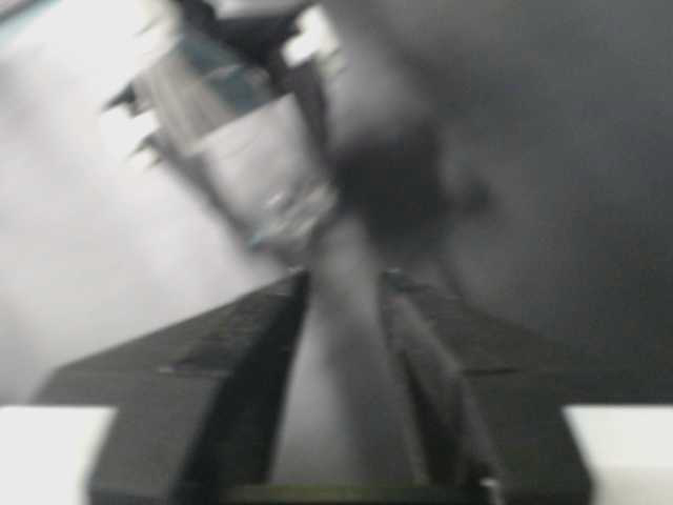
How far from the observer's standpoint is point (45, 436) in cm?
7.9

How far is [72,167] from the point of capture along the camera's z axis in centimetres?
55.6

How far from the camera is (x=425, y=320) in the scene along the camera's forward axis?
0.111 metres

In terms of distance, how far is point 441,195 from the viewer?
16.93 inches

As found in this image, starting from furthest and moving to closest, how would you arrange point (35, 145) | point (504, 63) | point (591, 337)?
point (35, 145) > point (504, 63) > point (591, 337)

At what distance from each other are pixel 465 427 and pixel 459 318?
0.032 meters

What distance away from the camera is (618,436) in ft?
0.253

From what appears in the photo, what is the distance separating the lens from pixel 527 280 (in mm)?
386

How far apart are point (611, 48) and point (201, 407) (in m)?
0.420

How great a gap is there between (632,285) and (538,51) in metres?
0.176

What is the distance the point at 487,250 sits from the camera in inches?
15.84

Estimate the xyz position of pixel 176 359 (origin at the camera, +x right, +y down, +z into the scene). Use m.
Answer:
(-0.021, 0.013, 0.093)

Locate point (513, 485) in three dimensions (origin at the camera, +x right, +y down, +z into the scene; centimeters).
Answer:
(2.0, 2.5, 7.7)

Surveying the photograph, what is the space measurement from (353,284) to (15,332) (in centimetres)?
25.8

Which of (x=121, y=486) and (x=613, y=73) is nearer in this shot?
(x=121, y=486)

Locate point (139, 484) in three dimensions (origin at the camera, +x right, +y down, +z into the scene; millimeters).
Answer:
(-22, 25, 78)

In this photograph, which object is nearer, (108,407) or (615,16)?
(108,407)

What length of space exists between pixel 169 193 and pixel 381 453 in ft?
0.827

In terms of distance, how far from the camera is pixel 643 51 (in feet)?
1.363

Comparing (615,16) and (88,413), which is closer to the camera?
(88,413)

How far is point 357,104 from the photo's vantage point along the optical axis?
0.484 m

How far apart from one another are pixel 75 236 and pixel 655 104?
411mm

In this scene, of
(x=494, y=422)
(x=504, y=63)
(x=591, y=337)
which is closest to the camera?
(x=494, y=422)
